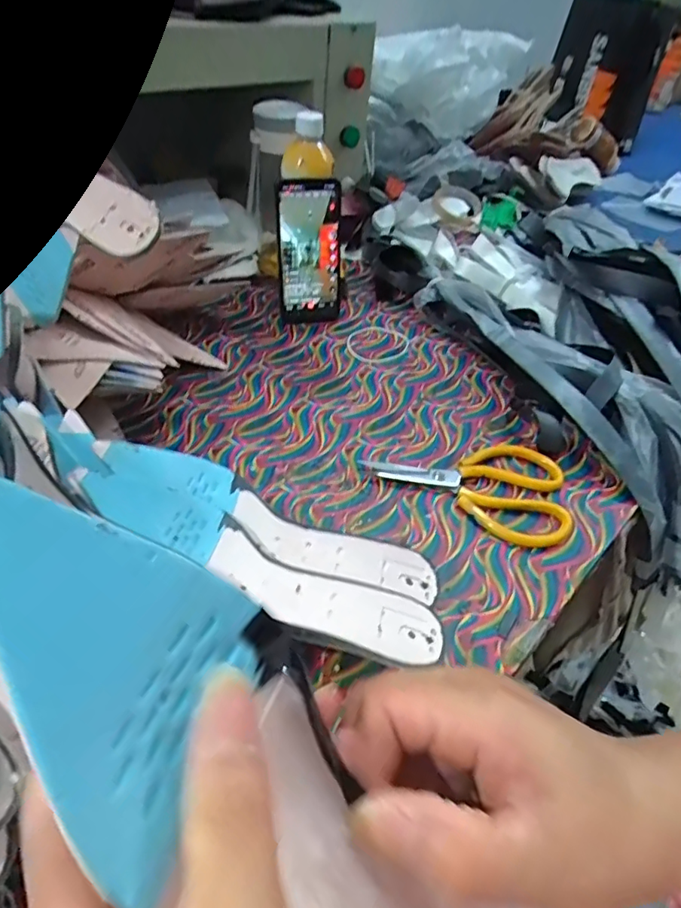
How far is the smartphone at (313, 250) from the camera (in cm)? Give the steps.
Edges: (308, 179), (308, 322)
Physical span across the view ≈ 17.4 cm
Span in pixels = 322 - 179 = 143 px
Focal length ≈ 530 px
Depth = focal length · physical span / span in pixels = 530 · 17.4 / 143 = 64.5 cm
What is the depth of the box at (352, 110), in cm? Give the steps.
Edges: (351, 22), (342, 179)
Physical span across the view ≈ 23.2 cm
Span in pixels = √((351 - 342)² + (179 - 22)²) = 157 px
Depth = focal length · physical span / span in pixels = 530 · 23.2 / 157 = 78.3 cm
